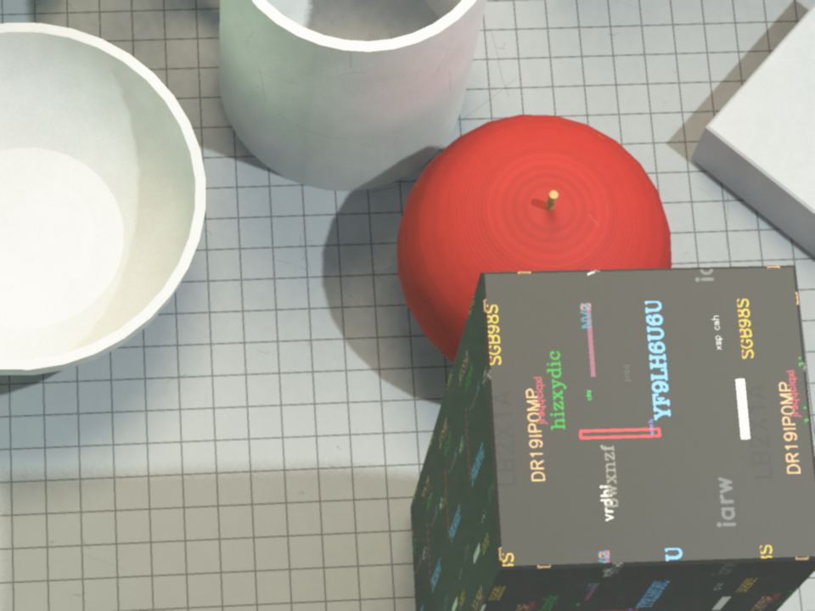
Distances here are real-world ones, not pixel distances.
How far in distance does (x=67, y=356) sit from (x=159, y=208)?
6.9 centimetres

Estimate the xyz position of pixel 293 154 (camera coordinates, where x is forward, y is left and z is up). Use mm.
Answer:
(840, 36, 47)

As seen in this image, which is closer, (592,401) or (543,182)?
(592,401)

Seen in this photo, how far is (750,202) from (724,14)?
0.222 ft

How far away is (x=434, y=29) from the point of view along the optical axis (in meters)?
0.761

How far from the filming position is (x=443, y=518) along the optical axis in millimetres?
724

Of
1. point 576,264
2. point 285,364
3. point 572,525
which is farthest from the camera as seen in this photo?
point 285,364

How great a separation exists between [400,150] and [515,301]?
225 millimetres

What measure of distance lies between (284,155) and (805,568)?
28.5 centimetres

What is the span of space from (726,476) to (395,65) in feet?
0.681

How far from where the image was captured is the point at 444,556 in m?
0.724

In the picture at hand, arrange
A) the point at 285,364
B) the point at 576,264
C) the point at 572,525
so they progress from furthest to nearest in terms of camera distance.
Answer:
the point at 285,364 > the point at 576,264 > the point at 572,525

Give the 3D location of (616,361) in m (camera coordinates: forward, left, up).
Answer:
(0.617, -0.048, -0.013)

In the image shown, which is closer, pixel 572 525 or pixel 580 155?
pixel 572 525

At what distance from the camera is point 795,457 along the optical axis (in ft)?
2.009

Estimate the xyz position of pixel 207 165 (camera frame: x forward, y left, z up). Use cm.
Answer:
(86.0, 6.4, 4.5)

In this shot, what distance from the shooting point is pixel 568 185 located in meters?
0.785

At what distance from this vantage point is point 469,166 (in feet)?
2.597

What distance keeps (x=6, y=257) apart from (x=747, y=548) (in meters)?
0.318

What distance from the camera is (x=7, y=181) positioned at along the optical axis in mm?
849

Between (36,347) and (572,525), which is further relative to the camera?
(36,347)

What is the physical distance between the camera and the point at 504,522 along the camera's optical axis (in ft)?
1.976

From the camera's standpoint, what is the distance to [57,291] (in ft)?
2.750
